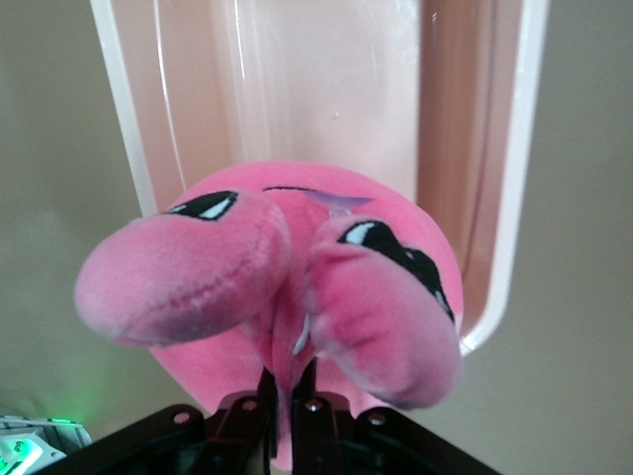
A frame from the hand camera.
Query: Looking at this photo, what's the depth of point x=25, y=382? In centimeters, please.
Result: 53.7 centimeters.
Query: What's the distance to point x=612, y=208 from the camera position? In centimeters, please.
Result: 35.4 centimeters.
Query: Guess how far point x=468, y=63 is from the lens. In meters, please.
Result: 0.316 meters.
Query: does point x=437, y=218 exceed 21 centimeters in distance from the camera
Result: Yes.
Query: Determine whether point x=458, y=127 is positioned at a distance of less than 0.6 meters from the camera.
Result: Yes.
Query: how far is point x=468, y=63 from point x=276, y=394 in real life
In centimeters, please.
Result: 30.5 centimeters.
